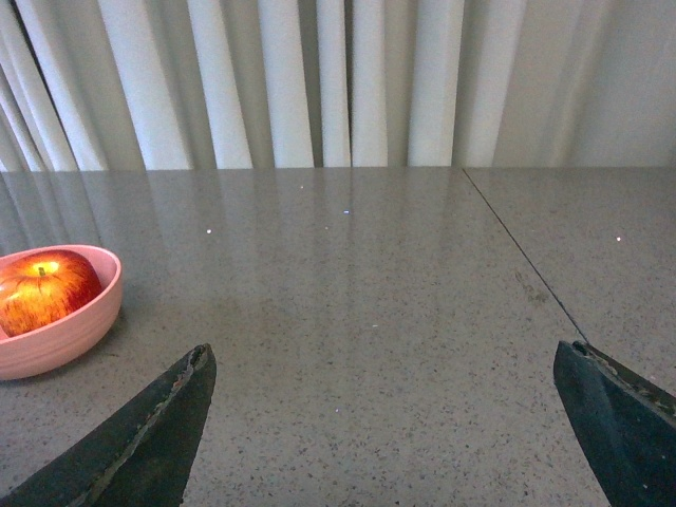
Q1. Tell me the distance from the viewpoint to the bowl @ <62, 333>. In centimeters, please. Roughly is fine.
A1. I'd say 29 centimeters.

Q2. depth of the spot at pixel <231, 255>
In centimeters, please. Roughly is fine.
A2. The spot at pixel <231, 255> sits about 47 centimeters away.

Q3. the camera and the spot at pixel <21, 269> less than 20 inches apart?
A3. Yes

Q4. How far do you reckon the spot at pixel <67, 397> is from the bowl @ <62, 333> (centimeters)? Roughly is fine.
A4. It comes to 5 centimeters.

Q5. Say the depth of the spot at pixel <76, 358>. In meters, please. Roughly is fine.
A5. 0.33 meters, roughly.

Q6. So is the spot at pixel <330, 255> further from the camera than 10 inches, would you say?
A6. Yes

